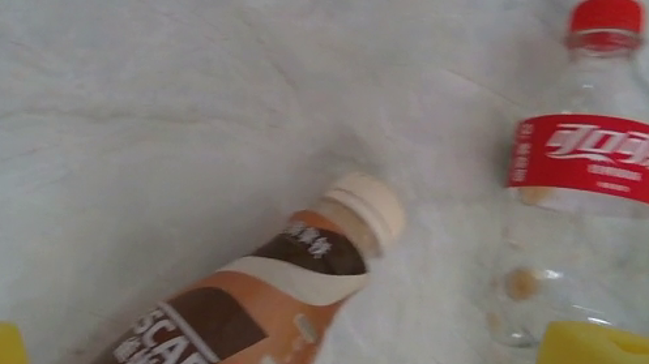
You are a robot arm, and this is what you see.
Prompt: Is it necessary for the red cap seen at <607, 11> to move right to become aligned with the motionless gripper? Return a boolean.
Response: False

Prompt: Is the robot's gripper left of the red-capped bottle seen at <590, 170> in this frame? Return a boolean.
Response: True

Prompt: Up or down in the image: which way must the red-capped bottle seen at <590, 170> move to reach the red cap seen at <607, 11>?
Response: up

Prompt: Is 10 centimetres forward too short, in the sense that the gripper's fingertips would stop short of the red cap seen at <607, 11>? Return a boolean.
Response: True

